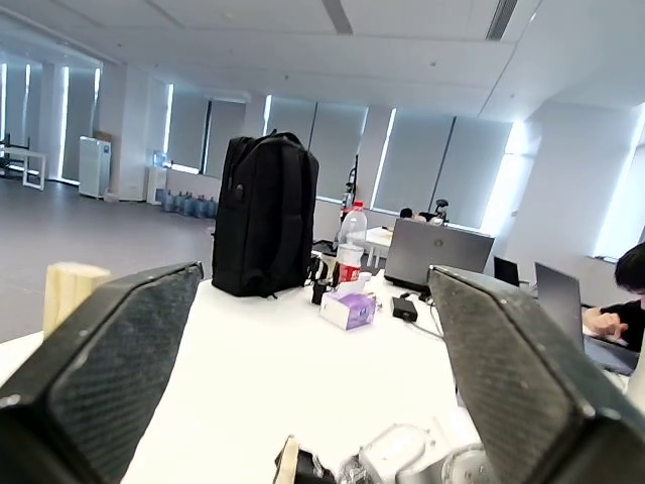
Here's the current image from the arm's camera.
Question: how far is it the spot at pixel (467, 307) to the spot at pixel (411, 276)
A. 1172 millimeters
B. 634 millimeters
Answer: A

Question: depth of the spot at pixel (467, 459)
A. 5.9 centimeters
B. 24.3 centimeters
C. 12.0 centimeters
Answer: B

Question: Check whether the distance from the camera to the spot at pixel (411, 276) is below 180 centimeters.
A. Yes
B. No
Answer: A

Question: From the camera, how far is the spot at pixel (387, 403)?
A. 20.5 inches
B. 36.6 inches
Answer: A

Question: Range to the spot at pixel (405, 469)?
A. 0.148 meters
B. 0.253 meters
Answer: B

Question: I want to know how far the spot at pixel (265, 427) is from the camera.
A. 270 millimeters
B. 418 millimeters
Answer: B

